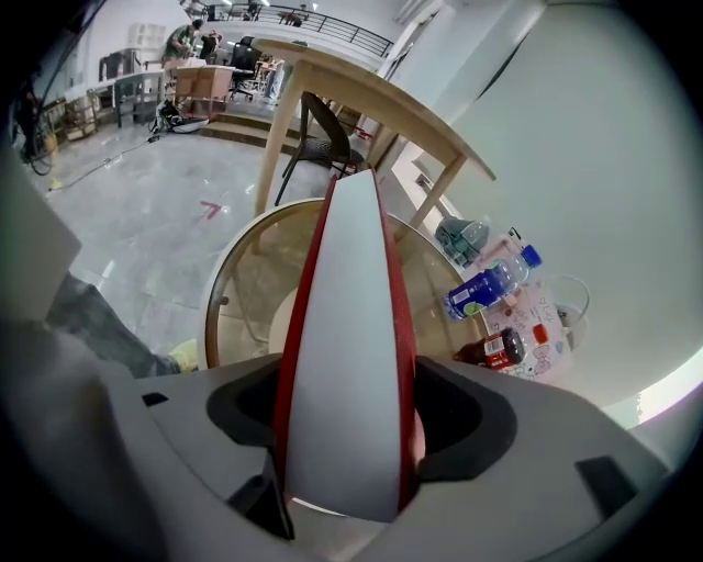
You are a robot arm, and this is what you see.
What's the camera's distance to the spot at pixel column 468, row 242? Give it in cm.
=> 52.6cm
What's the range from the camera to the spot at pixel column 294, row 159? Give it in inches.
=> 31.7in
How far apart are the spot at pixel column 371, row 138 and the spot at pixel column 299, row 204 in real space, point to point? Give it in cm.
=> 145.9cm
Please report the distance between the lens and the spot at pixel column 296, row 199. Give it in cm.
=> 107.8cm
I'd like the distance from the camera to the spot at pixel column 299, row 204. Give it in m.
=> 0.312m
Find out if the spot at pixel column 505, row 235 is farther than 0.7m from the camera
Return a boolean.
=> false
